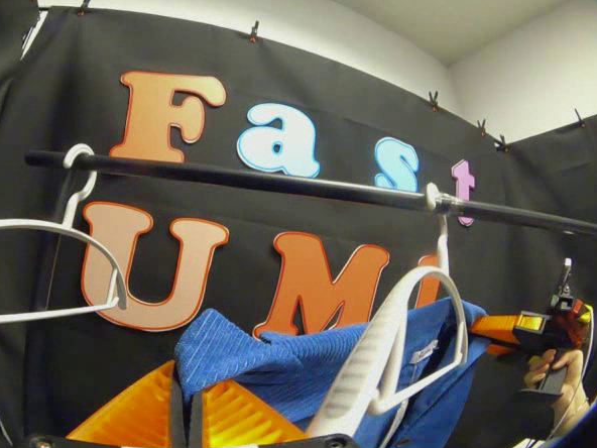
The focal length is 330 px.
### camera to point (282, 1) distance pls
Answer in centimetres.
159.5 centimetres

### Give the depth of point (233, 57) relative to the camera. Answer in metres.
0.812 metres

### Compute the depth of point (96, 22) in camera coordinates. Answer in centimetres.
64.7 centimetres

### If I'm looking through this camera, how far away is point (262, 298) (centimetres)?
70.9 centimetres

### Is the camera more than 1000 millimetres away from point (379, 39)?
yes

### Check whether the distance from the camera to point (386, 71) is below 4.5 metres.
yes

